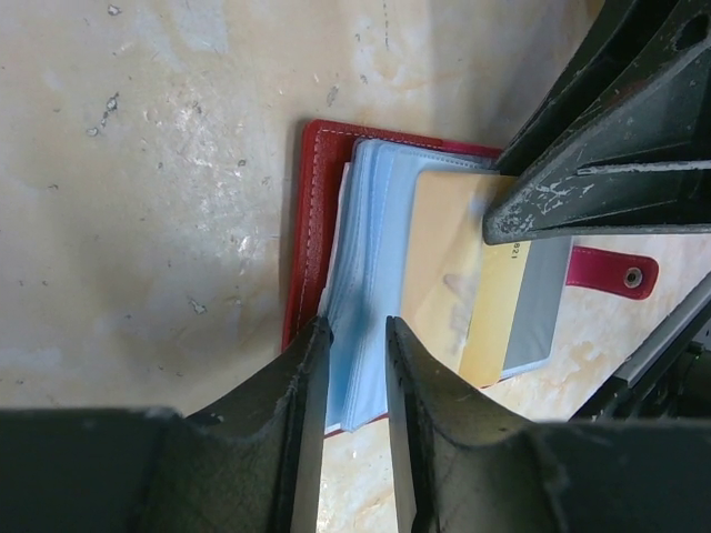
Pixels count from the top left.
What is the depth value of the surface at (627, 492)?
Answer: 1.2 inches
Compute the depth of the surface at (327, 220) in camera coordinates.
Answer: 5.6 inches
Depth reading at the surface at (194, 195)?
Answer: 4.8 inches
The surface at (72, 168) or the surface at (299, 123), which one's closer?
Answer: The surface at (72, 168)
